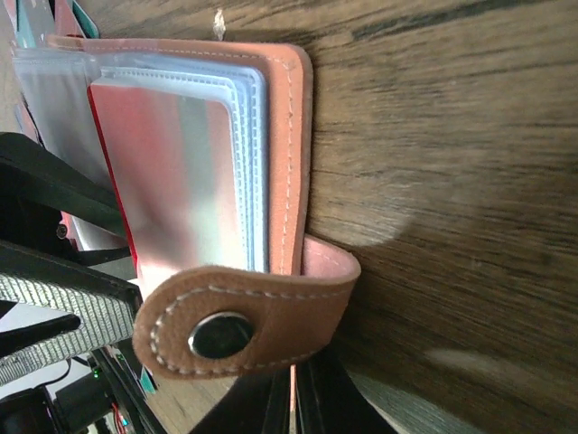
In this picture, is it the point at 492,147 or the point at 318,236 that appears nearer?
the point at 492,147

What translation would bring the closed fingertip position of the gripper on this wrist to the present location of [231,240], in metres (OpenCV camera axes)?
(-0.015, -0.029, -0.007)

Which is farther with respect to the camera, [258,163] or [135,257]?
[135,257]

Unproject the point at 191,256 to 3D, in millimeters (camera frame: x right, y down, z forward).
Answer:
(-29, 12, 105)

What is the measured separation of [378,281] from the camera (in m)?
0.07

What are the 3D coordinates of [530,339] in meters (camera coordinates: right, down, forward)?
(0.037, 0.018, 0.052)

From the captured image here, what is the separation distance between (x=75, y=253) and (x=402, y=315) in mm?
137

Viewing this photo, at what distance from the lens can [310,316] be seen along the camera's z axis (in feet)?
0.21

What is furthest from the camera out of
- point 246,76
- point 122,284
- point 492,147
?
point 122,284

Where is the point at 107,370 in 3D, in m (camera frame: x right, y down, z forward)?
(-0.248, 0.212, 0.483)

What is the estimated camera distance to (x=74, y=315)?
0.330ft

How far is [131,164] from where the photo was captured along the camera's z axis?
0.350ft

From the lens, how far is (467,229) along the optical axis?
0.05 meters

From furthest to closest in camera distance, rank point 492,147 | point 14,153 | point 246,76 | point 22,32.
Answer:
1. point 22,32
2. point 14,153
3. point 246,76
4. point 492,147

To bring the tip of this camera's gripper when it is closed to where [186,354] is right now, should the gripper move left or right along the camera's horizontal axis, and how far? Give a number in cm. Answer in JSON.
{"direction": "left", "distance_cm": 1.7}

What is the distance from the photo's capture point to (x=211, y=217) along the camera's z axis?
9.0 centimetres

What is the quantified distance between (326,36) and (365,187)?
0.03 meters

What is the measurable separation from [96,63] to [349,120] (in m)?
0.08

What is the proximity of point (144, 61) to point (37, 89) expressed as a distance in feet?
0.26

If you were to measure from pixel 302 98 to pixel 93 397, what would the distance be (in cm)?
55.3

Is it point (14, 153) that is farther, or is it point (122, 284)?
point (14, 153)

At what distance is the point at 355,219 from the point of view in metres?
0.07

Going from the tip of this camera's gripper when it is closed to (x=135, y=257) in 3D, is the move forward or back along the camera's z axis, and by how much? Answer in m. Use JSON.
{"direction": "forward", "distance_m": 0.035}

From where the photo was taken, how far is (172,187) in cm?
9.8

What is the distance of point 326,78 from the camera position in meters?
0.07

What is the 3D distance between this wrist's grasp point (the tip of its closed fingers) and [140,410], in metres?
0.40
